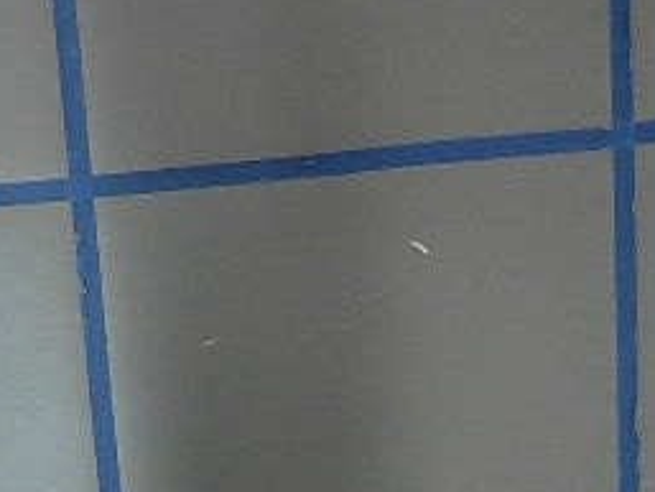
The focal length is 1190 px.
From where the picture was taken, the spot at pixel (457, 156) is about 0.54m away.
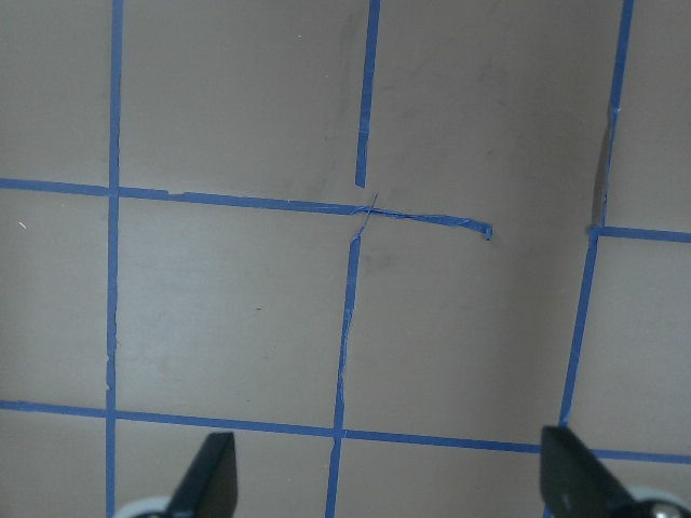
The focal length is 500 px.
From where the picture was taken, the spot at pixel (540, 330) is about 0.51m away.
